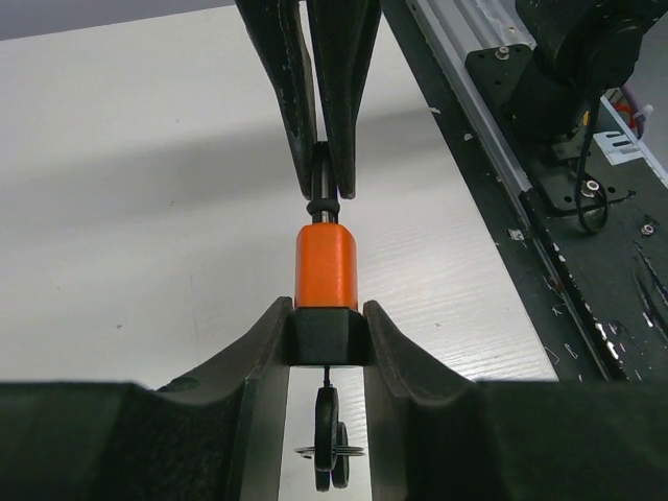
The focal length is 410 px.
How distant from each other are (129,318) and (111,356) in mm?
29

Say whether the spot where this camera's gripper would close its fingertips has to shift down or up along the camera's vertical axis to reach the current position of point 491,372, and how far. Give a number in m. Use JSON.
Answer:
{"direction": "down", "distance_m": 0.062}

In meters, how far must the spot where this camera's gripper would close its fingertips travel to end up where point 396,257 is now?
0.178

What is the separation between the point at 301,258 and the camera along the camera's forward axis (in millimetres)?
120

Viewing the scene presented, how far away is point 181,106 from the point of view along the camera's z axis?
1.293ft

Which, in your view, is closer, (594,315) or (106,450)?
(106,450)

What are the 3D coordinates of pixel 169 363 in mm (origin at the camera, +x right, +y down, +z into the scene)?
(-117, 75, 283)

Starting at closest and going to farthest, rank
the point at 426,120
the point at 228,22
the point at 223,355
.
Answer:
1. the point at 223,355
2. the point at 426,120
3. the point at 228,22

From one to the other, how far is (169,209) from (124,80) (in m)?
0.175

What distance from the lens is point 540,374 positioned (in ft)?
0.914

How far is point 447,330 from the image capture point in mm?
293

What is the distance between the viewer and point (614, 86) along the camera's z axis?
28.4 centimetres

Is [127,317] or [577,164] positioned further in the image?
[577,164]

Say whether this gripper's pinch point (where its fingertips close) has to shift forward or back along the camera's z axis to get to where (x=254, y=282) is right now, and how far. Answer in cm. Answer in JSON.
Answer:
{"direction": "forward", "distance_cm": 16.1}

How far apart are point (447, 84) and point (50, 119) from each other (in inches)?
15.81

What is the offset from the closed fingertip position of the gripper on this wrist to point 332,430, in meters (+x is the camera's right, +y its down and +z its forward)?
(0.003, 0.031, -0.035)

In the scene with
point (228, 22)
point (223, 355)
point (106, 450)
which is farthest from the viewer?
point (228, 22)

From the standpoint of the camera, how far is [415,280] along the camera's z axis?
1.020 feet

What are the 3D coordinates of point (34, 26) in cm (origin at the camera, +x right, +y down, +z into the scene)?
(-36.2, -27.6, 48.3)

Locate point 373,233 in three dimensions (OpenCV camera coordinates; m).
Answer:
(0.030, -0.018, 0.329)

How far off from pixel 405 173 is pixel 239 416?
321 mm

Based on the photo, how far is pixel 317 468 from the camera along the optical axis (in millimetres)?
114

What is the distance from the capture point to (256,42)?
0.112 meters

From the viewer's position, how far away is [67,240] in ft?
1.077

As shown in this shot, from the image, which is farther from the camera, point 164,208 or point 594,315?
point 164,208

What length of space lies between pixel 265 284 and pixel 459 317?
0.481ft

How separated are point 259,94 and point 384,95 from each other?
0.407 feet
